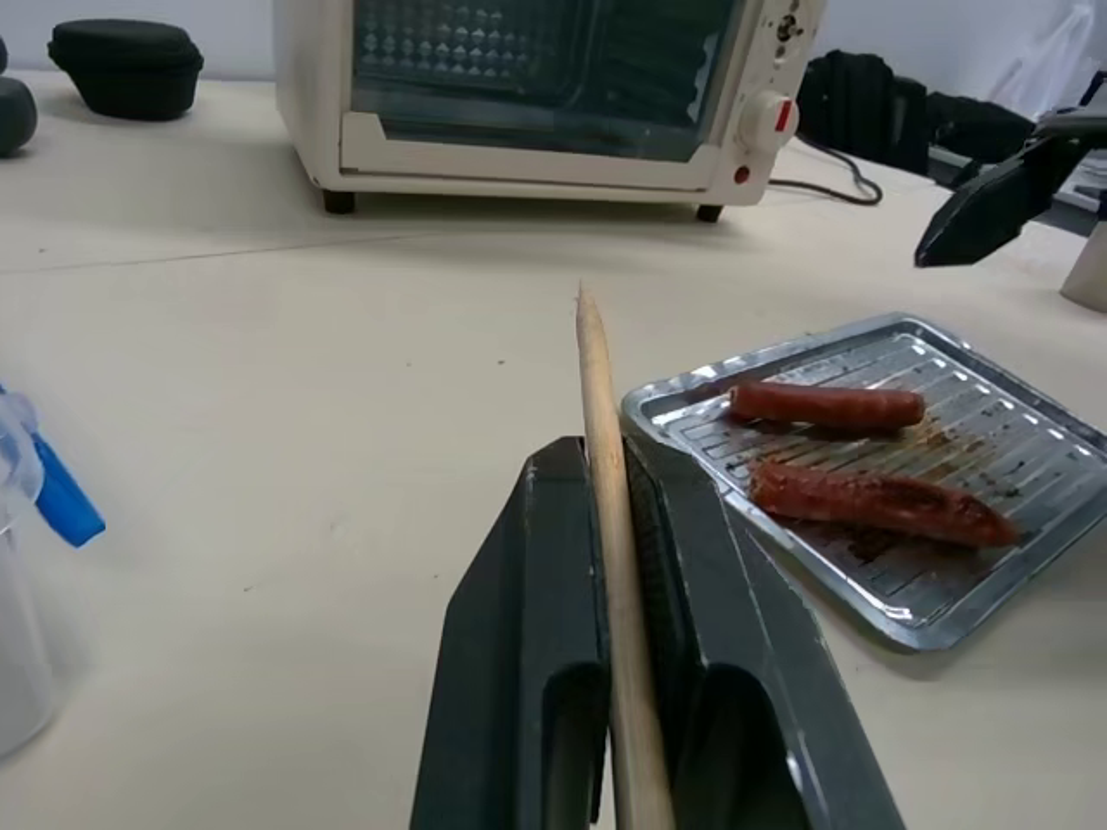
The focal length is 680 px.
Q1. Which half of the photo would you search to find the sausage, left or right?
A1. Right

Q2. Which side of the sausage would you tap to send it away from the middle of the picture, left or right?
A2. Left

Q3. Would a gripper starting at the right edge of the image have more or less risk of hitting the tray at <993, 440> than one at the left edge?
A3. More

